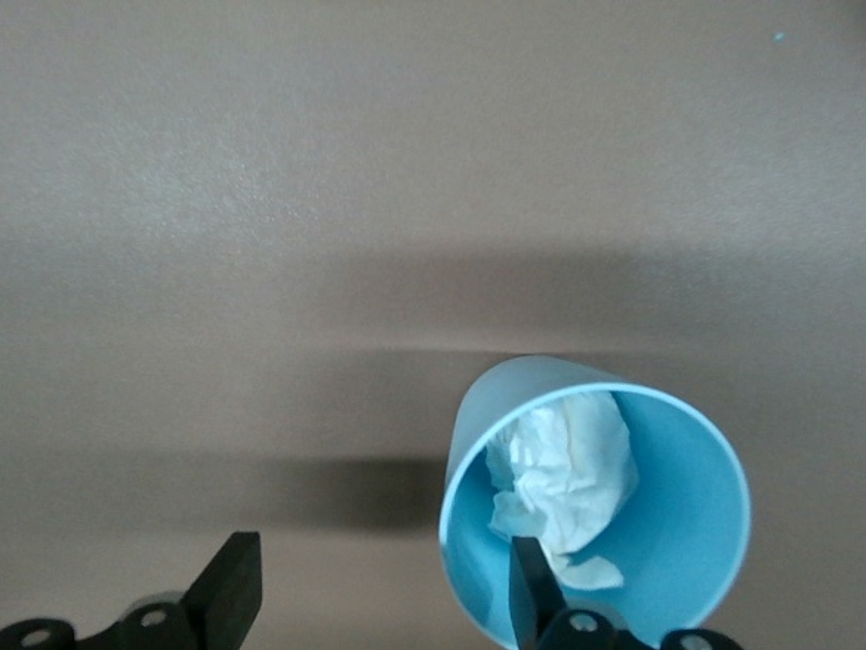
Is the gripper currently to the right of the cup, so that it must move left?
nope
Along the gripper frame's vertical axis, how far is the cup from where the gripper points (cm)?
1.2 cm up
